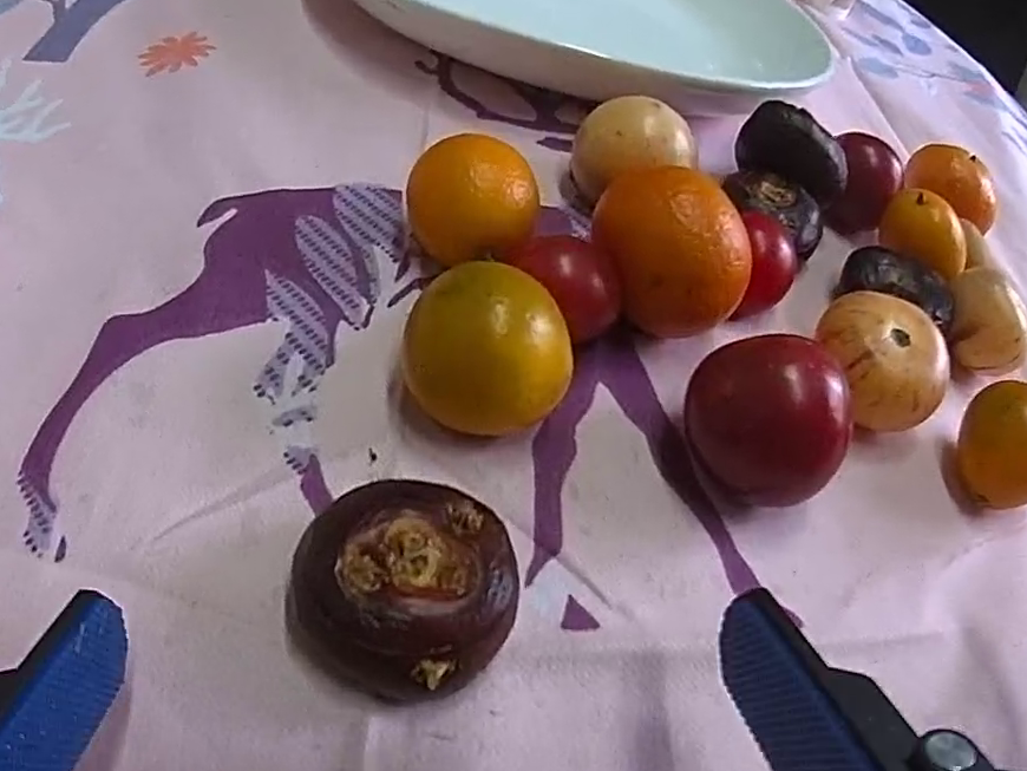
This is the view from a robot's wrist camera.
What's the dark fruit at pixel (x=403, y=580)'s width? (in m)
0.040 m
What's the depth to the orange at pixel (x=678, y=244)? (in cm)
16.9 cm
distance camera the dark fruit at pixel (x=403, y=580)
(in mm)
123 mm
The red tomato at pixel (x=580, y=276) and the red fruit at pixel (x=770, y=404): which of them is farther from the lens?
The red tomato
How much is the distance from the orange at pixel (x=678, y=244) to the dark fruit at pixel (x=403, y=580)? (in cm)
10.6 cm
